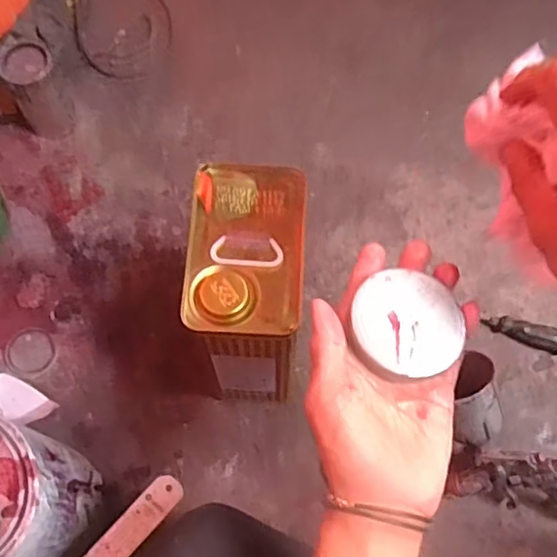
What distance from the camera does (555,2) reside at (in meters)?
1.004

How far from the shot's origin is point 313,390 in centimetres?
33.8

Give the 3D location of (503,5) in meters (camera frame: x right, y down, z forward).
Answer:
(0.352, -0.411, 1.010)

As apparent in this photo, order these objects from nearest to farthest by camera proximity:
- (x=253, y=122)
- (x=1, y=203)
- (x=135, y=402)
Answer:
(x=135, y=402) → (x=1, y=203) → (x=253, y=122)

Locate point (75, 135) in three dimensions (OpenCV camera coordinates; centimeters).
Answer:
(-29.9, -19.8, 91.7)

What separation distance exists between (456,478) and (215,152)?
56.7 centimetres

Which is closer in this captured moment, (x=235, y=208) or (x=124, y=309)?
(x=235, y=208)

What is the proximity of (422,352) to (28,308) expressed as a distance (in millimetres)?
590

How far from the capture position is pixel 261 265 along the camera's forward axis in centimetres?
53.0

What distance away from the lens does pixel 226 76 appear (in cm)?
96.1

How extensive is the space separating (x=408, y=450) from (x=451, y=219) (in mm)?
551

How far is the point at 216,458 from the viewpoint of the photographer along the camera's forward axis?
69.4cm

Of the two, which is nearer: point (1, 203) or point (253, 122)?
point (1, 203)

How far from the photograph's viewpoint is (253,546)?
0.425 m

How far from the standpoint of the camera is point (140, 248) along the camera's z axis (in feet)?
2.690

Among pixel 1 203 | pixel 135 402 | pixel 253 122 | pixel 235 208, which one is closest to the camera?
pixel 235 208

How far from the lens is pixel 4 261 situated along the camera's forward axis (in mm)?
812

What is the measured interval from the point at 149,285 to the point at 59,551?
0.359 meters

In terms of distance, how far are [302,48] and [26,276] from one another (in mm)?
544

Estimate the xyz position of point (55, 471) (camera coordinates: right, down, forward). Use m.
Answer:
(-0.217, 0.189, 0.539)

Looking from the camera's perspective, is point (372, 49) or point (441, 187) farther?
point (372, 49)

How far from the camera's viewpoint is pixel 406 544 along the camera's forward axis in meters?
0.314

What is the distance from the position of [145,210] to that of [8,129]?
0.842ft
